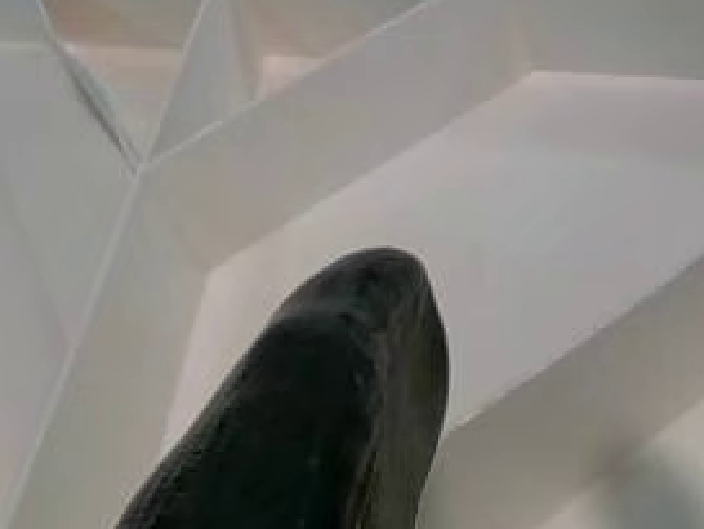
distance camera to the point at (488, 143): 23.8cm
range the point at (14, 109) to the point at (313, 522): 28.3cm
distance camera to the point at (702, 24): 21.8cm
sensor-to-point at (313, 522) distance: 6.5cm
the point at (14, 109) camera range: 32.3cm
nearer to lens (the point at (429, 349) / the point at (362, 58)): the point at (429, 349)
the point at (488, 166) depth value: 23.3cm
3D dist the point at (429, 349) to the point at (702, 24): 14.9cm
